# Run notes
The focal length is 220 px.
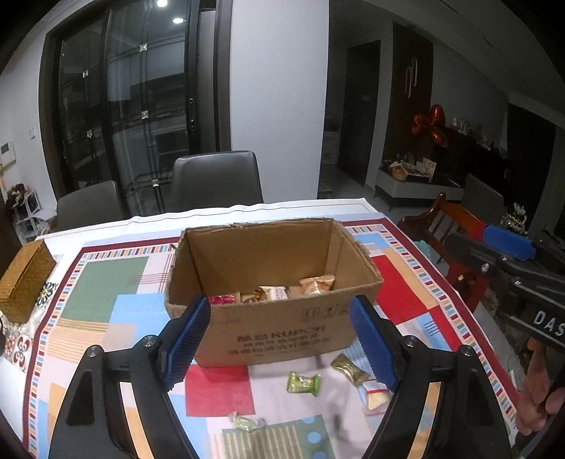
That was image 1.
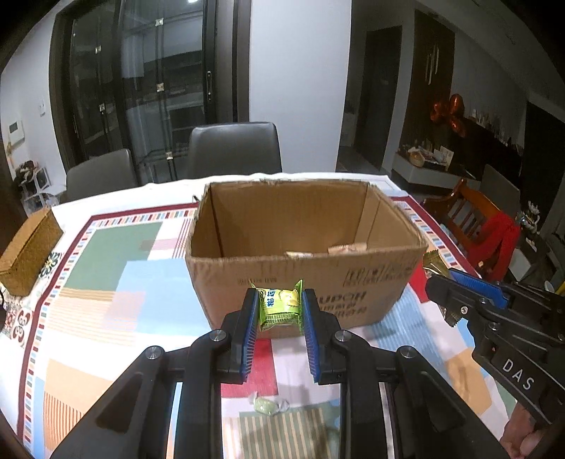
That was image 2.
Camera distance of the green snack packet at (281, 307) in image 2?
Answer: 4.4 inches
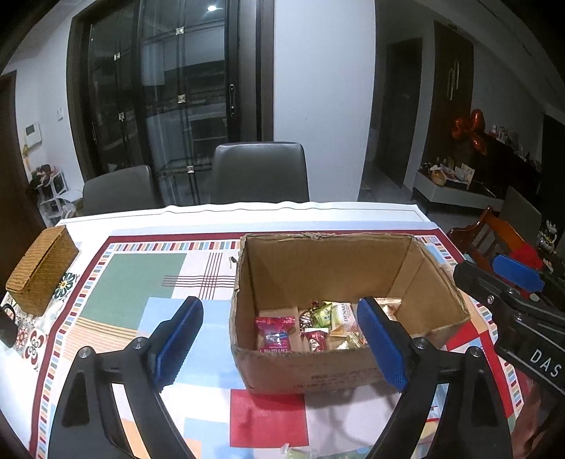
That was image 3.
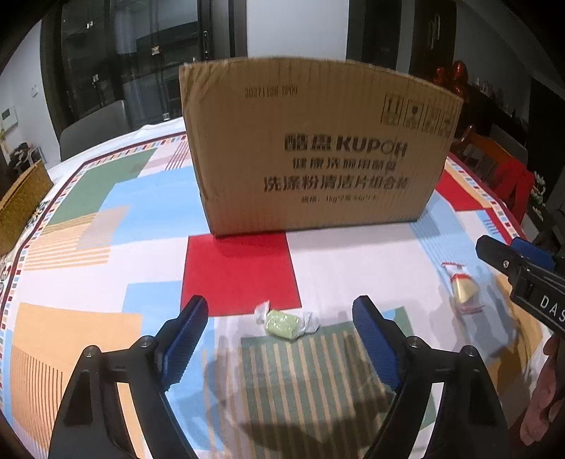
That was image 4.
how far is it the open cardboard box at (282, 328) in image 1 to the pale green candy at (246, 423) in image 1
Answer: 5.9 inches
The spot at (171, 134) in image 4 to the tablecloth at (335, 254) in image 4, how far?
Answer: 18.3 inches
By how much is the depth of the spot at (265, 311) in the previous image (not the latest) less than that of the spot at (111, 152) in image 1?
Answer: 30.9 inches
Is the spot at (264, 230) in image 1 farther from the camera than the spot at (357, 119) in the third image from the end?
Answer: no
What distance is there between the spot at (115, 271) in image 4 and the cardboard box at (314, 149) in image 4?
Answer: 8.6 inches
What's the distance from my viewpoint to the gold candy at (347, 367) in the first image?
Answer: 10.5 inches
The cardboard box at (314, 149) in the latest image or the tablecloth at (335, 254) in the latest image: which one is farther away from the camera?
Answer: the tablecloth
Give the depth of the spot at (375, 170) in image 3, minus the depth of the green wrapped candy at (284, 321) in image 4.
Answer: 112.8 inches
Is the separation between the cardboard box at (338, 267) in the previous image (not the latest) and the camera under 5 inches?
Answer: no
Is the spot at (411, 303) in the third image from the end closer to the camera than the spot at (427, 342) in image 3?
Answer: no
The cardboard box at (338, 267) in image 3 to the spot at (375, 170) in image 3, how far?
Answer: 128.3 inches
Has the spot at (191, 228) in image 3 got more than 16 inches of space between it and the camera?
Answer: yes
